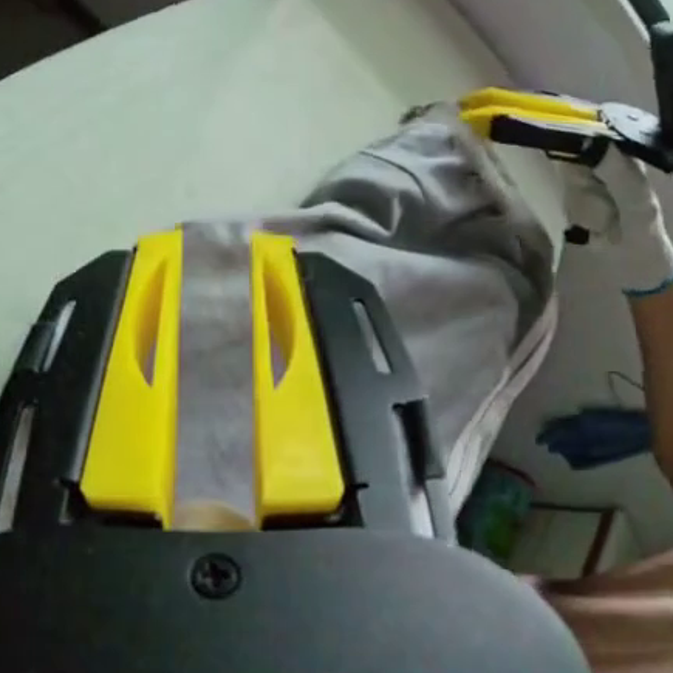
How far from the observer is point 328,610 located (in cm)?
5.1

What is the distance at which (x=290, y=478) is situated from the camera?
2.76 inches

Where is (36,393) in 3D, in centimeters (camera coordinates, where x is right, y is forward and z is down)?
(-5.4, 6.8, 1.3)

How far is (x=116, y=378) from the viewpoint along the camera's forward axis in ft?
0.245

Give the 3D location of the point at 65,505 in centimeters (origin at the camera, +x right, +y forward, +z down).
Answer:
(-4.0, 5.8, 2.9)

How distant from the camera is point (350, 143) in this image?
28.0cm

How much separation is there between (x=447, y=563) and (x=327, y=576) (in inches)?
0.67

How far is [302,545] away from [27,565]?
3.7cm

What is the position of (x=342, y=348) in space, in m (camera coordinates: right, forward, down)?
(0.001, 0.090, 0.003)

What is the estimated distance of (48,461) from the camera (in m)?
0.060

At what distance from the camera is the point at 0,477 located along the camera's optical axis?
0.059 meters

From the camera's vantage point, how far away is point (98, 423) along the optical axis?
0.223 ft

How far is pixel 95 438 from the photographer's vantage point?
2.61 inches

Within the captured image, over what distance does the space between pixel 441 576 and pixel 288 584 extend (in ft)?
0.068

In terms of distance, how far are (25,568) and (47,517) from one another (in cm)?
1.1

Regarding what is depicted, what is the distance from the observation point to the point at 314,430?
0.252 ft
